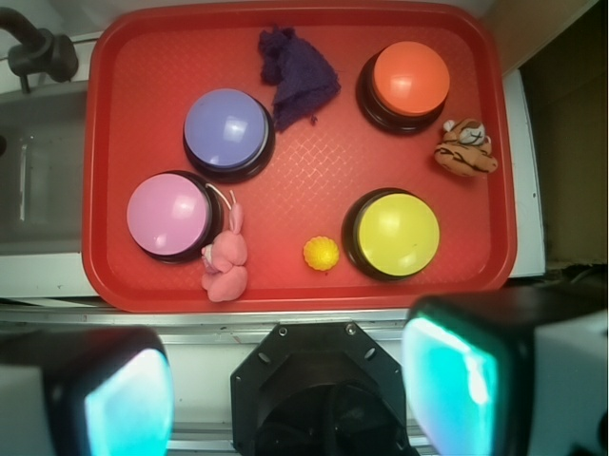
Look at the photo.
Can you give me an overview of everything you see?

I see four round push buttons with dark bases, coloured purple, pink, orange and yellow. Among them are a dark purple cloth, a pink plush toy, a small striped animal toy and a little yellow object. There is a grey sink with a tap on the left, and parts of a gripper are visible at the bottom.

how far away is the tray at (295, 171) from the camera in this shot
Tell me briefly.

From where the picture was taken, the tray at (295, 171) is about 29.7 centimetres away.

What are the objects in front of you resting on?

A red tray.

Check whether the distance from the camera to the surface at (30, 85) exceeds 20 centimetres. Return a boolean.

true

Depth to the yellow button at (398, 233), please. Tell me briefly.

The camera is separated from the yellow button at (398, 233) by 25.9 centimetres.

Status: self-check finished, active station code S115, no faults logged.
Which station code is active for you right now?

S115.

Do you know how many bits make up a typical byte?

Eight bits.

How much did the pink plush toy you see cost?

I can't tell its price.

